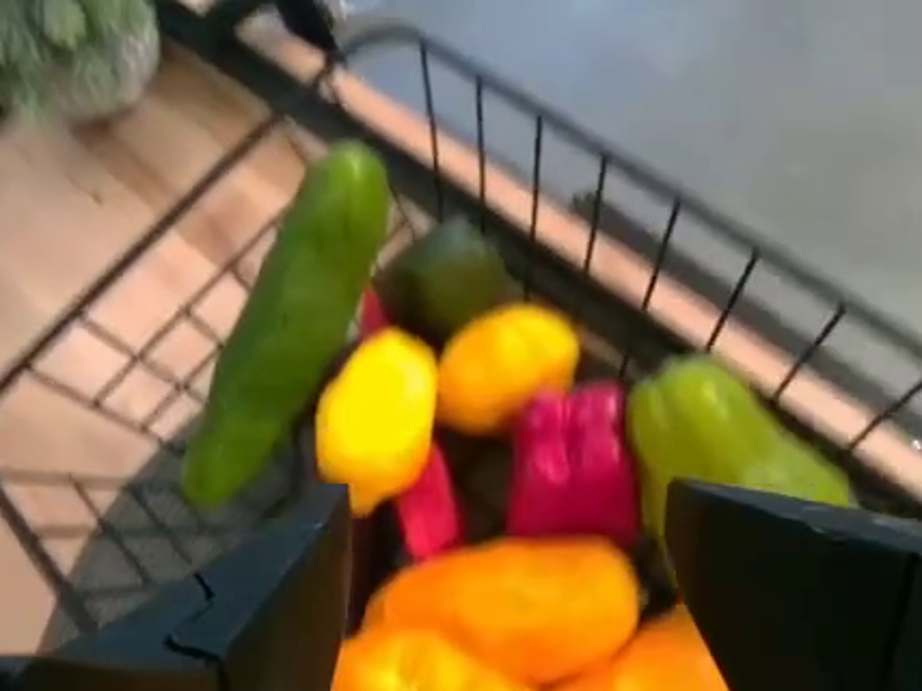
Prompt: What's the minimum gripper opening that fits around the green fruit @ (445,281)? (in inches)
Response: 2.1

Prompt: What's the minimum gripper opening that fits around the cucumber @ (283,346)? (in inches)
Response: 1.6

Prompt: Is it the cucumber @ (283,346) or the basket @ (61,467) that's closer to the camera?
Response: cucumber

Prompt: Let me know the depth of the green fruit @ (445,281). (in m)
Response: 0.297

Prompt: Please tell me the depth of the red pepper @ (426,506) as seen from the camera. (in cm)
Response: 29.8

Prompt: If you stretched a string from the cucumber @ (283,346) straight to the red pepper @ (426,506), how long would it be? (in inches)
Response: 3.5

